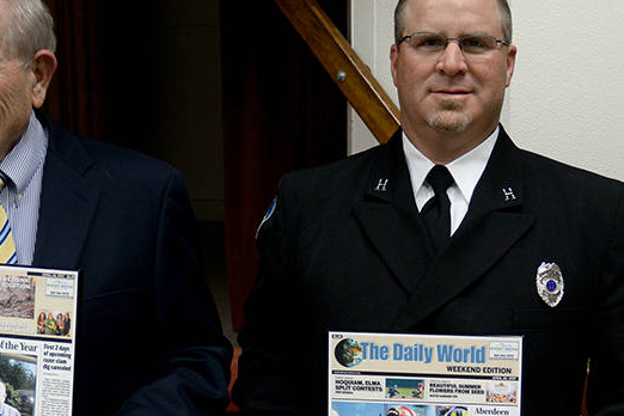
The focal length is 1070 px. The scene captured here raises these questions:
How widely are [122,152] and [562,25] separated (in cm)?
129

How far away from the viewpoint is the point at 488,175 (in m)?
1.43

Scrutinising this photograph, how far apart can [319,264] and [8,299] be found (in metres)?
0.39

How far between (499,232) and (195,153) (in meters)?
4.97

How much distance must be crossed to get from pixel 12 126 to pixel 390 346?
1.81 feet

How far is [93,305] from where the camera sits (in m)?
1.41

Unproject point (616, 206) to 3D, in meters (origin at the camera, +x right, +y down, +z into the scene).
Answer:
(0.42, 0.00, 1.44)

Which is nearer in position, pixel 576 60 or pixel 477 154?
pixel 477 154

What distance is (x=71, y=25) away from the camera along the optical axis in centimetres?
558

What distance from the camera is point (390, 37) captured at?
2.80 metres

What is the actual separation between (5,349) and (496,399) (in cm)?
59

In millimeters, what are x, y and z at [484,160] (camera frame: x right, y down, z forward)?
(234, -64, 1443)

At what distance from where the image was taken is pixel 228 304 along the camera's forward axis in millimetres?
4102

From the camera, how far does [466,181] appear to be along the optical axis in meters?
1.43

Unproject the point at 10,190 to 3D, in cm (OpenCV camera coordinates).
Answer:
(-39, -2, 144)

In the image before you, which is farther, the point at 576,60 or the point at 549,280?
the point at 576,60

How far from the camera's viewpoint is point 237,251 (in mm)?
3694

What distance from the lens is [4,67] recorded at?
1388mm

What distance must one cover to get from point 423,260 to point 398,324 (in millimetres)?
95

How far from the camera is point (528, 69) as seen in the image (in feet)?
8.03
